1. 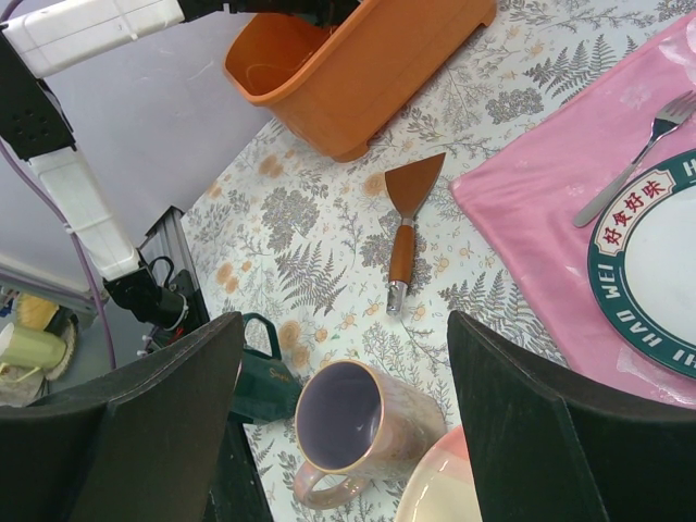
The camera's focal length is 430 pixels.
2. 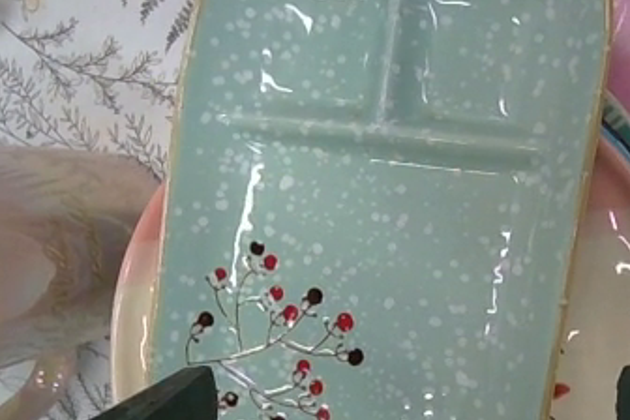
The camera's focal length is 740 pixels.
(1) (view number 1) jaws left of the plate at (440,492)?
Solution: Yes.
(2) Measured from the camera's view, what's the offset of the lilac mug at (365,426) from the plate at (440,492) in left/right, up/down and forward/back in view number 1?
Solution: Left: 0.051 m, then up: 0.015 m, then forward: 0.088 m.
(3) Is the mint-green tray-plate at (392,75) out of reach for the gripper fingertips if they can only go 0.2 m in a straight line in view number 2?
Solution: No.
